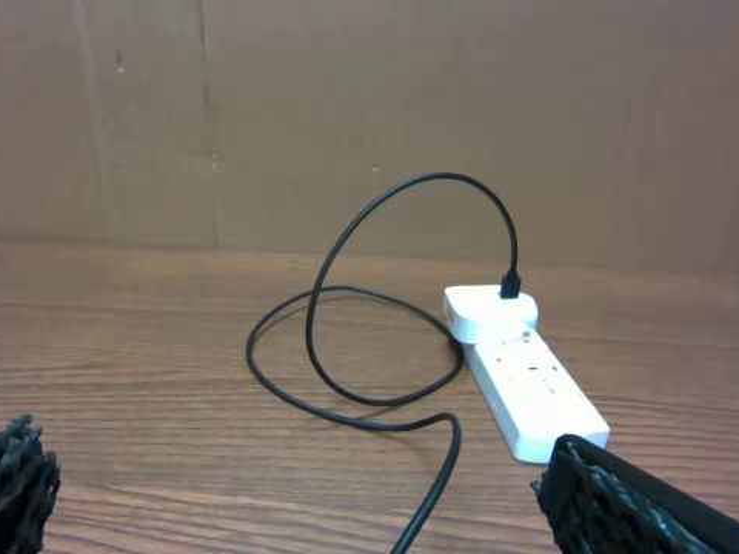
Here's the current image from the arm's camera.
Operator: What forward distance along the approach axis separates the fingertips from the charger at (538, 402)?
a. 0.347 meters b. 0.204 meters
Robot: b.
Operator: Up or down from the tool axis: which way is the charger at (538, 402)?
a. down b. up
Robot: a.
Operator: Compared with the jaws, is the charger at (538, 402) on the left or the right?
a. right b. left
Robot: a.
